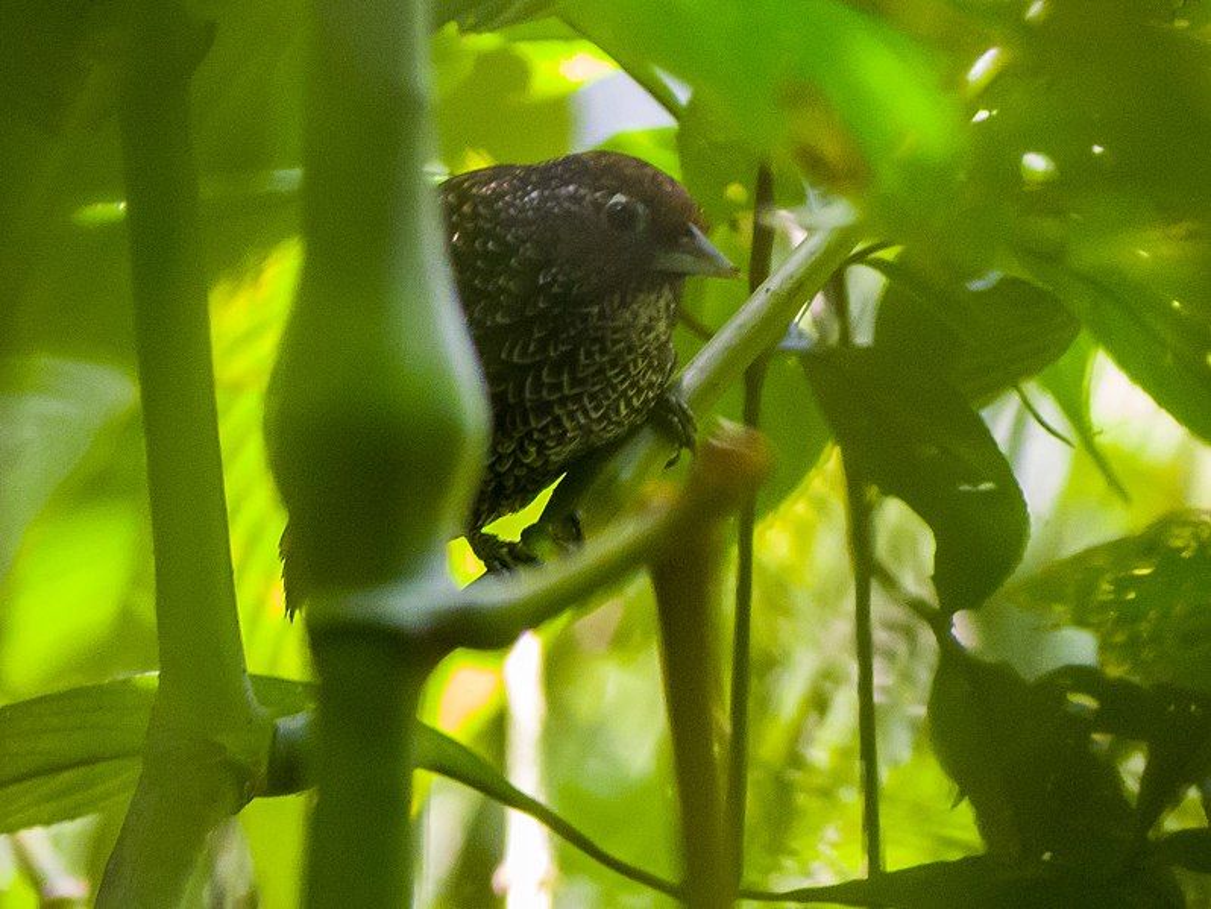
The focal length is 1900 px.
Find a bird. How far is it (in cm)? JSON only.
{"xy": [568, 314], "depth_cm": 37.8}
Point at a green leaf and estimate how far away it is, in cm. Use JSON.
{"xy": [927, 463], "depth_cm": 35.5}
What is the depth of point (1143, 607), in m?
0.335
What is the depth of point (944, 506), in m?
0.354
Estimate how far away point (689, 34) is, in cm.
27.5
